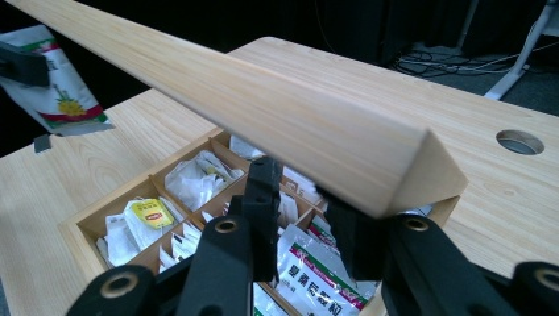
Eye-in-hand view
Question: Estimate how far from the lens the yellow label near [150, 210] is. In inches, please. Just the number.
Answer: 9.7

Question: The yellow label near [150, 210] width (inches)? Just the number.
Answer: 0.8

